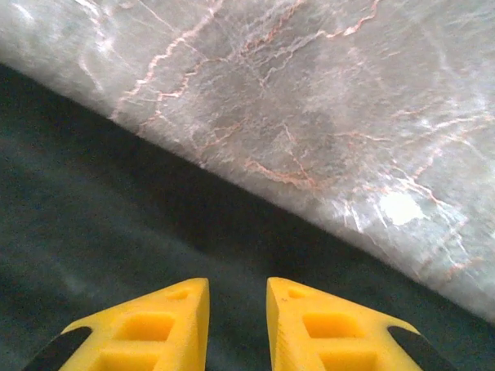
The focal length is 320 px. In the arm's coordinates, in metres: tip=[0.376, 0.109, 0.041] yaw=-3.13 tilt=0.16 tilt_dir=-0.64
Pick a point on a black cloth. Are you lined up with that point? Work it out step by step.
Black cloth: at (91, 220)
Going straight down, the gripper lands at: (245, 252)
Gap right in the image ≈ -0.054 m
Gap up in the image ≈ 0.011 m
Image right, in the arm's axes = (cos(yaw), sin(yaw)) = (cos(-3.13), sin(-3.13)) = (-1.000, -0.012)
Image up, in the arm's axes = (-sin(yaw), cos(yaw)) = (0.012, -1.000)
Move = gap right * image right + gap up * image up = -0.054 * (-1.000, -0.012) + 0.011 * (0.012, -1.000) = (0.054, -0.010) m
Target = tip + move = (0.376, 0.109) + (0.054, -0.010) = (0.430, 0.099) m
Distance to move = sqrt(0.054^2 + (-0.010)^2) = 0.055 m
Lined up (within 0.02 m)? 0.055 >= 0.02, so no
